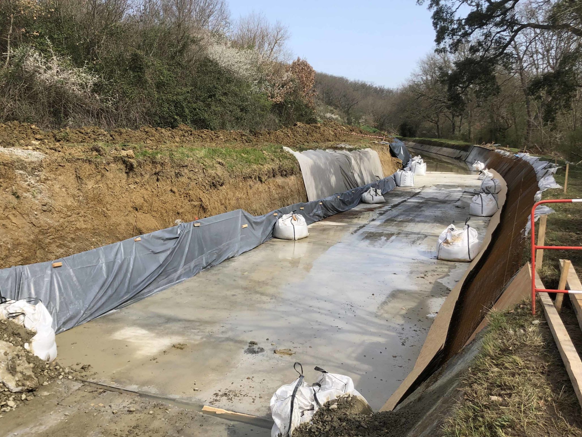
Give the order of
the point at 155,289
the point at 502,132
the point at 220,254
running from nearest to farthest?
1. the point at 155,289
2. the point at 220,254
3. the point at 502,132

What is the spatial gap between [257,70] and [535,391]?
1114 inches

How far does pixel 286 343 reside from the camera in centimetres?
653

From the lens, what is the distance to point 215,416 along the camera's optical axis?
15.6ft

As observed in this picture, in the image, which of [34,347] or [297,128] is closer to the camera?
[34,347]

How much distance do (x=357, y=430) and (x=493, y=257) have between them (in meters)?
7.00

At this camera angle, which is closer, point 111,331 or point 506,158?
point 111,331

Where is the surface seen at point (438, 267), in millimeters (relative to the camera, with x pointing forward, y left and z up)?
(10325, -3334, -1107)

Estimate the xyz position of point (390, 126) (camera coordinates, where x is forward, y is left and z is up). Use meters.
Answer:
(70.49, -15.45, 14.33)

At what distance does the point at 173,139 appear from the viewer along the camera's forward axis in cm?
1375

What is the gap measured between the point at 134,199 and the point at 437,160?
37002 millimetres

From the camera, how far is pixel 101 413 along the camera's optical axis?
15.5 ft

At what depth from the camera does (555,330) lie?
383cm

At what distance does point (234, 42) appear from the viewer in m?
31.9

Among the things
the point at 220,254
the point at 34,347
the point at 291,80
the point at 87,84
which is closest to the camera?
the point at 34,347

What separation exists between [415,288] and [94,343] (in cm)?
589

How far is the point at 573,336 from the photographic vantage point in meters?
3.94

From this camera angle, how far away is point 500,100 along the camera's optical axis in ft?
135

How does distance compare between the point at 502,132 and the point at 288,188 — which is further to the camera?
the point at 502,132

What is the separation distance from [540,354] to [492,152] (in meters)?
31.5

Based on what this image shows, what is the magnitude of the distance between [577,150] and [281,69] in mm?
21366

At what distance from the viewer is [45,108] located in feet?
40.7

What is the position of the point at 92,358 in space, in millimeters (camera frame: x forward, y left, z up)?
(5956, 2678, -1890)
